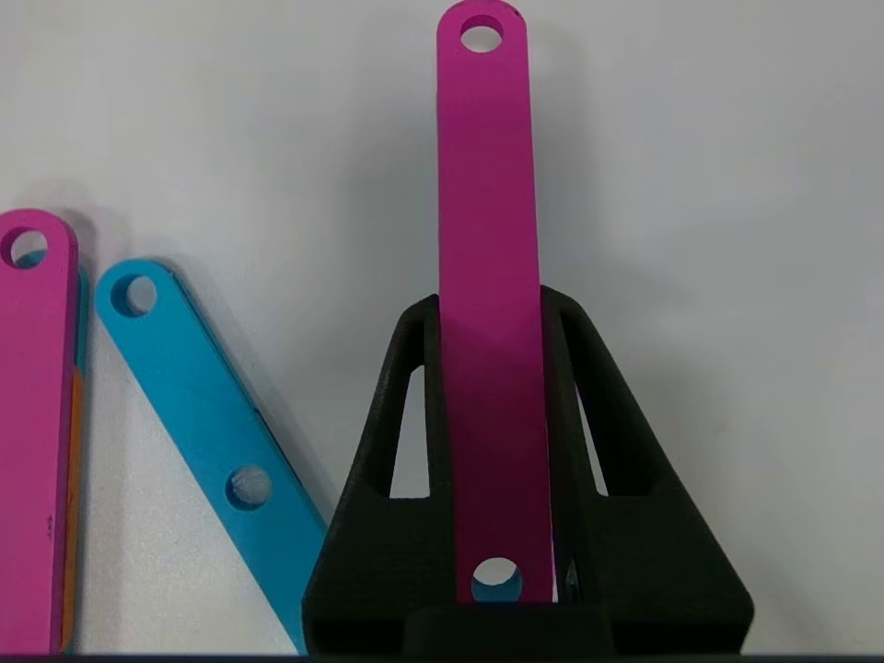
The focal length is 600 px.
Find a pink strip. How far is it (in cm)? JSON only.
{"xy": [486, 184], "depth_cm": 12.6}
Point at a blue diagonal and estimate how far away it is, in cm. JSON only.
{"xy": [202, 405], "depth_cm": 13.4}
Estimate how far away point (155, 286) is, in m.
0.137
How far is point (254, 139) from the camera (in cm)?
14.7
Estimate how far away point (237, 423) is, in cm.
13.4
